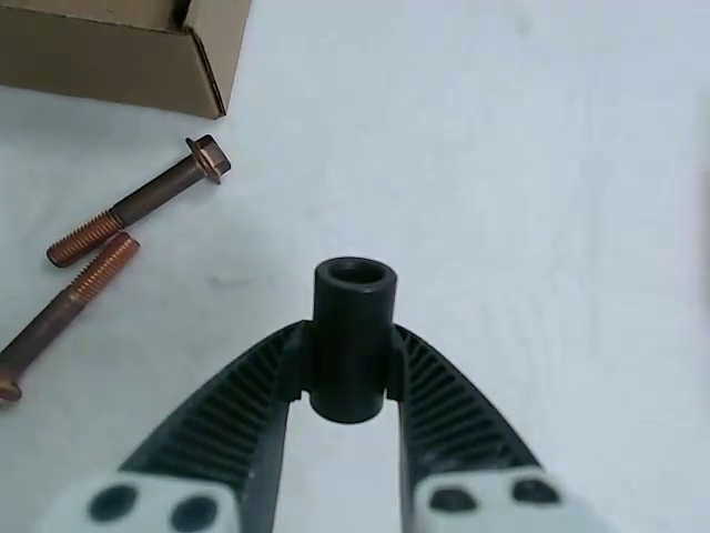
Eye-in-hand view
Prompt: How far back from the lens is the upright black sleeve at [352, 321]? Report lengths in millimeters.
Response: 118 mm

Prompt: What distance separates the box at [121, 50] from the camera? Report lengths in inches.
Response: 6.8 in

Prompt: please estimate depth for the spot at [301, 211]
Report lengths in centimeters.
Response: 20.4 cm

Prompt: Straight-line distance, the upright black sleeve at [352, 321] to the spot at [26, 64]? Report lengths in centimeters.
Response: 17.1 cm

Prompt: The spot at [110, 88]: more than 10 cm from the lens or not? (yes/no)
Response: yes

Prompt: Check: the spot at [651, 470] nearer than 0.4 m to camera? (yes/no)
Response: yes

